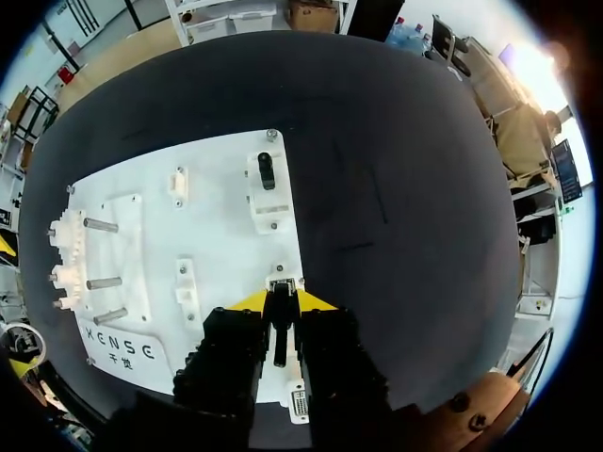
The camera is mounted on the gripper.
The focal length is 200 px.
(1) At what distance from the camera does the surface at (148, 149) appear?
1) 16.2 cm
2) 48.1 cm
3) 27.9 cm
4) 9.4 cm
Solution: 1) 16.2 cm
(2) At what distance from the camera does the board at (226, 245) appear?
1) 8.6 cm
2) 14.9 cm
Solution: 2) 14.9 cm
(3) At what distance from the camera does the surface at (244, 283) appear?
1) 14.4 cm
2) 30.9 cm
3) 6.7 cm
4) 66.1 cm
Solution: 1) 14.4 cm
(4) At what distance from the camera does the surface at (162, 142) appear?
1) 3.5 cm
2) 16.4 cm
3) 1.6 cm
4) 7.6 cm
Solution: 2) 16.4 cm
(5) At what distance from the camera does the surface at (280, 188) appear?
1) 13.6 cm
2) 9.3 cm
Solution: 1) 13.6 cm
